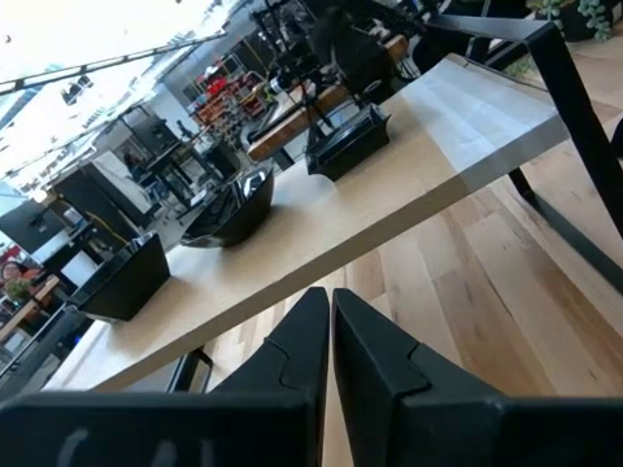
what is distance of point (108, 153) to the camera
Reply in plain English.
Roughly 3.271m.
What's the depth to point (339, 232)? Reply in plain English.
I'd say 0.226m.
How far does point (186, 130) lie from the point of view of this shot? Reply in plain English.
Looks like 3.388m.
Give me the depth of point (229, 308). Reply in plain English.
That's 0.240m.
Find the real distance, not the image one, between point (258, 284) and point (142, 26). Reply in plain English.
They're about 3.541m apart.
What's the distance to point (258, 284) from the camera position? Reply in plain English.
The depth is 0.241m.
